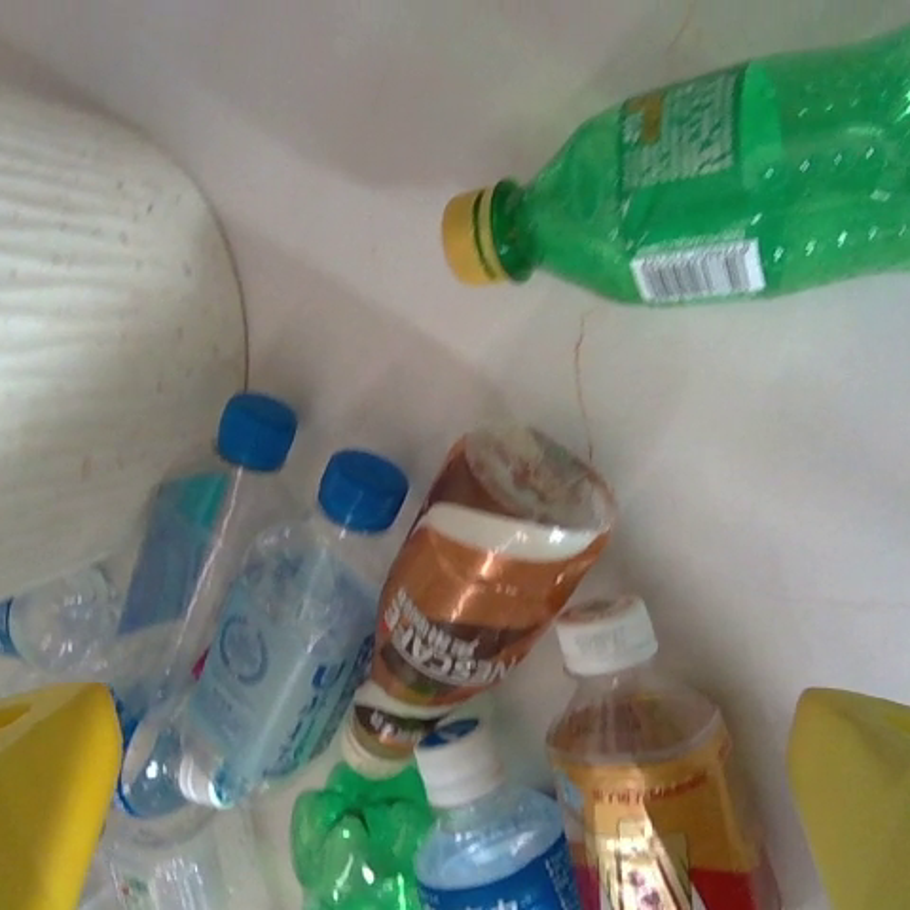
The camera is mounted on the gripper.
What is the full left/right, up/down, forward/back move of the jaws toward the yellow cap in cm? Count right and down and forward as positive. +0.3, -2.9, +16.7
